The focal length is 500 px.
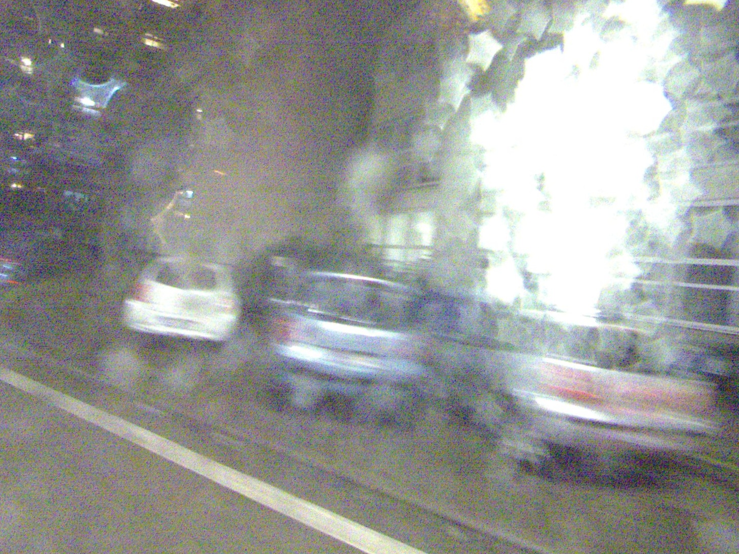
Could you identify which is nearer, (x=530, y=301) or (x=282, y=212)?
(x=530, y=301)

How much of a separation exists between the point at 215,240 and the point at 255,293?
6.76 metres

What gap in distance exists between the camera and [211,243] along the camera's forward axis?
20.7 meters

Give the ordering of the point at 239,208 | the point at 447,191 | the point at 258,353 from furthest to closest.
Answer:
1. the point at 239,208
2. the point at 447,191
3. the point at 258,353

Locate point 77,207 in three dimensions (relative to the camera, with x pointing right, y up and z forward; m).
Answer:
(-34.44, 7.85, 59.87)

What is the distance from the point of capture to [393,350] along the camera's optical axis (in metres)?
5.33

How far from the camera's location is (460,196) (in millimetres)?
18046

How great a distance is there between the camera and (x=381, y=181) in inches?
869

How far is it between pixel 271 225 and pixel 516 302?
13.5 m

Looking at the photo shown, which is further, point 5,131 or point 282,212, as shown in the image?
point 5,131

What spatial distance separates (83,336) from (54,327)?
0.41 m

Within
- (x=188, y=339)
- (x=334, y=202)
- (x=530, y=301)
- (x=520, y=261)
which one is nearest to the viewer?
(x=188, y=339)

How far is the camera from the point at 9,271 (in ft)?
37.4

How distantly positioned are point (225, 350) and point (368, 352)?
3.97 metres

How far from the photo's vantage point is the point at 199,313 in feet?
27.0

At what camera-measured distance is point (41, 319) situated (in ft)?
24.8

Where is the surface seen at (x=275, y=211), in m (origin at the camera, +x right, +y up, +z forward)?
(-4.07, 2.76, 22.02)

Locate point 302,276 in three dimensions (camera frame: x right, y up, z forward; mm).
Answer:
(-2063, 7, 15509)

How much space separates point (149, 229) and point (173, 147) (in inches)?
263

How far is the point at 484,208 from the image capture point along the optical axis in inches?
718

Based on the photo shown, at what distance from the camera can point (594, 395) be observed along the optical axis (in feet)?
13.8

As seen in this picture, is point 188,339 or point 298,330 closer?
point 298,330

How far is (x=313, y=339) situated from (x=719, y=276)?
1072cm
